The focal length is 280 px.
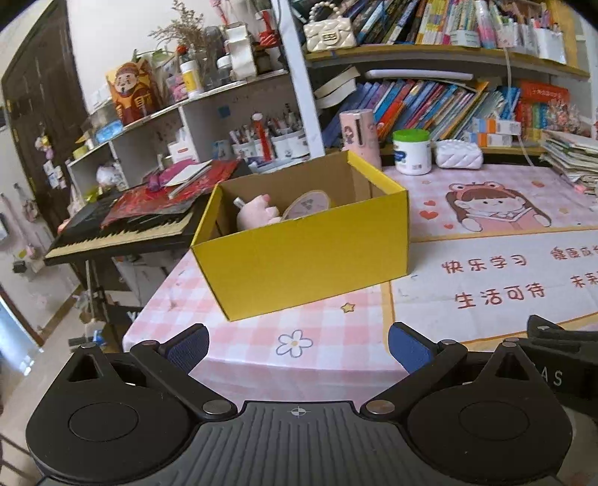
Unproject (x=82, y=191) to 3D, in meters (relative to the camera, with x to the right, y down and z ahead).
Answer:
(-1.079, -0.329, 1.040)

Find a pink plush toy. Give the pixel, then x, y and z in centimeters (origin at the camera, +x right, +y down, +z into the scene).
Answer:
(256, 215), at (-6.7, -6.6, 42.3)

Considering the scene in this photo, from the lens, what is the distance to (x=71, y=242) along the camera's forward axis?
0.786m

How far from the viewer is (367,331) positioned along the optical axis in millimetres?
285

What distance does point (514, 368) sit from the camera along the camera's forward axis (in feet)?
0.223

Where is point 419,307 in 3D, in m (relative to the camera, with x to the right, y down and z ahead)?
(0.136, 0.056, 0.294)

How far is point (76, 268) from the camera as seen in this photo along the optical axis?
6.135 feet

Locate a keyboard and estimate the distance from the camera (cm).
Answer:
[123, 232], 67.9 cm

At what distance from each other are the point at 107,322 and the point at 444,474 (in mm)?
1479

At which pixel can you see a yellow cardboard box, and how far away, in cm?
[307,258], 30.1 cm

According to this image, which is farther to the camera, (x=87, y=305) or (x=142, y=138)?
(x=87, y=305)

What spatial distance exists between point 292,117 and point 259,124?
0.740 feet

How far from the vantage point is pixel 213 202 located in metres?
0.389

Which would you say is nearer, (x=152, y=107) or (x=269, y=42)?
(x=269, y=42)

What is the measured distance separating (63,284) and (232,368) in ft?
8.256

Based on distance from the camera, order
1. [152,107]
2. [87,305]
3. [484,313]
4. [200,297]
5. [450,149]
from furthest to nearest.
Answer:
[87,305], [152,107], [450,149], [200,297], [484,313]

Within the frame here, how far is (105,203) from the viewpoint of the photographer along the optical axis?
0.900 metres

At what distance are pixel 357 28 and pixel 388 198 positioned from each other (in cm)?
59.8

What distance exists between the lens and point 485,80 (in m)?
0.560

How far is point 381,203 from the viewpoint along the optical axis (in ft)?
0.910
